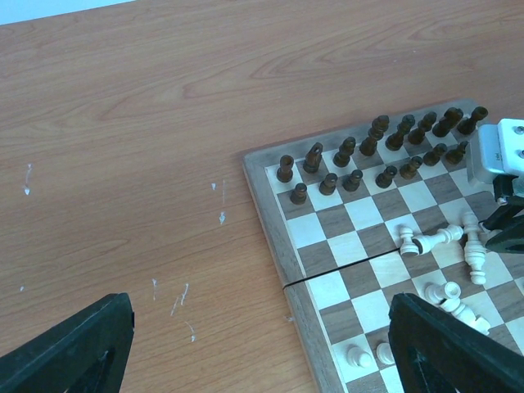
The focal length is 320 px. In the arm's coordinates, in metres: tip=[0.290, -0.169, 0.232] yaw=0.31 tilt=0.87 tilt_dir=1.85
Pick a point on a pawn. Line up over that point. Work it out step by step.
Pawn: pixel (431, 157)
Going straight down, the gripper lands at: (254, 336)
Gap right in the picture ~ 0.184 m
Gap up in the picture ~ 0.170 m
Picture right, in the arm's axes = (cos(yaw), sin(yaw)) = (cos(0.31), sin(0.31)) = (0.952, 0.305)
Picture up, in the arm's axes = (-sin(yaw), cos(yaw)) = (-0.305, 0.952)
Move = gap right * picture right + gap up * picture up = 0.184 * (0.952, 0.305) + 0.170 * (-0.305, 0.952) = (0.123, 0.218) m
Goal = tip + move = (0.290, -0.169) + (0.123, 0.218) = (0.413, 0.049) m
Length of the move = sqrt(0.123**2 + 0.218**2) = 0.250 m
Lined up already (within 0.02 m)? 0.250 >= 0.02, so no
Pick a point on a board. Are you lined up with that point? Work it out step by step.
Board: pixel (339, 307)
Going straight down, the gripper lands at: (254, 336)
Gap right in the picture ~ 0.075 m
Gap up in the picture ~ 0.023 m
Picture right, in the arm's axes = (cos(yaw), sin(yaw)) = (cos(0.31), sin(0.31)) = (0.952, 0.305)
Picture up, in the arm's axes = (-sin(yaw), cos(yaw)) = (-0.305, 0.952)
Move = gap right * picture right + gap up * picture up = 0.075 * (0.952, 0.305) + 0.023 * (-0.305, 0.952) = (0.064, 0.045) m
Goal = tip + move = (0.290, -0.169) + (0.064, 0.045) = (0.354, -0.124) m
Length of the move = sqrt(0.064**2 + 0.045**2) = 0.078 m
Lined up (within 0.02 m)? 0.078 >= 0.02, so no
